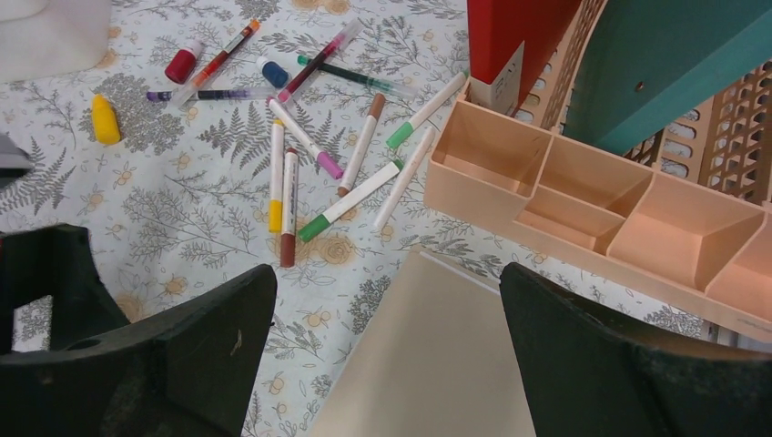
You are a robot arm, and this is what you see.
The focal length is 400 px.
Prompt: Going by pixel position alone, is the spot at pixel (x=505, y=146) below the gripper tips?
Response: no

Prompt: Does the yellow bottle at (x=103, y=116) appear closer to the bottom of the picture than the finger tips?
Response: no

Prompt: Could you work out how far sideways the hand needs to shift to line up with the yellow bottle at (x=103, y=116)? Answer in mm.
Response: left: 302 millimeters

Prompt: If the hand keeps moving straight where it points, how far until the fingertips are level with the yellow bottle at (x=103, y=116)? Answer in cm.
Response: 26.8 centimeters

